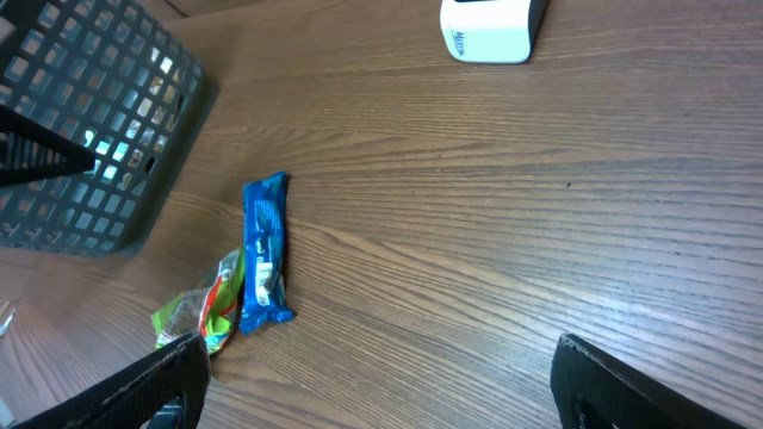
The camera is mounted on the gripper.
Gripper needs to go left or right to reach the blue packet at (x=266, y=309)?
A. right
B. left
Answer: B. left
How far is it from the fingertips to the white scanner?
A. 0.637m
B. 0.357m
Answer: B. 0.357m
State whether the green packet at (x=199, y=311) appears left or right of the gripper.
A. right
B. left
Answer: B. left
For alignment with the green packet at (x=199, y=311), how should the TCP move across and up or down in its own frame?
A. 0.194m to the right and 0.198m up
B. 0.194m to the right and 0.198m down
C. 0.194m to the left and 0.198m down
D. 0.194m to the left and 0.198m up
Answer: C. 0.194m to the left and 0.198m down
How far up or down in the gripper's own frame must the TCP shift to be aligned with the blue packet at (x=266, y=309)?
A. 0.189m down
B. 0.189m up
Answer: A. 0.189m down
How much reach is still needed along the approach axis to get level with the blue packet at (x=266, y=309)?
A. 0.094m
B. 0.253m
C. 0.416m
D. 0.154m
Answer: B. 0.253m
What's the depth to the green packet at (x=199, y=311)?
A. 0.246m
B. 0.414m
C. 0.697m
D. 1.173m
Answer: B. 0.414m
